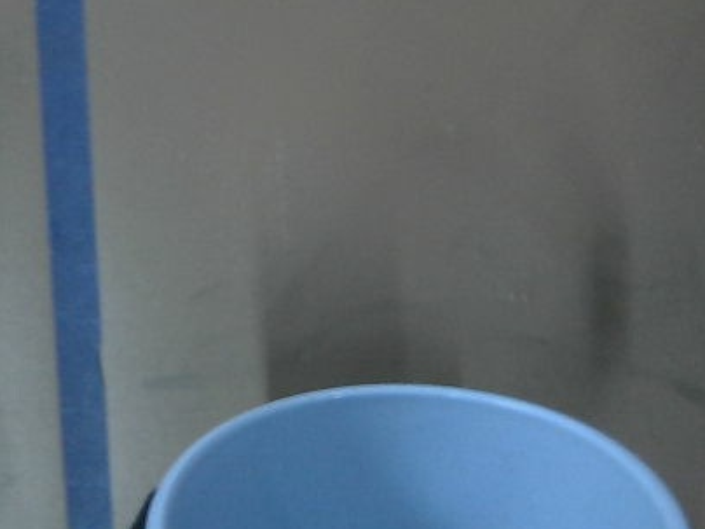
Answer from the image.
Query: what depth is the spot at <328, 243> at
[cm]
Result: 19.7 centimetres.
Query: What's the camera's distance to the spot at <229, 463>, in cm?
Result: 14.5 centimetres.
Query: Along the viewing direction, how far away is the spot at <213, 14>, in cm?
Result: 19.2 centimetres.
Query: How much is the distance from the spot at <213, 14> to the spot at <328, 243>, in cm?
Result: 6.2 centimetres.
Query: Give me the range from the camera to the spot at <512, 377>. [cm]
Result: 20.0 centimetres.
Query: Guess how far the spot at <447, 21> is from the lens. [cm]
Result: 19.2 centimetres.
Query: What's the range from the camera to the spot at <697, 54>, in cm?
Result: 19.3 centimetres.
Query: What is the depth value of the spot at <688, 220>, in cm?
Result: 19.6 centimetres.
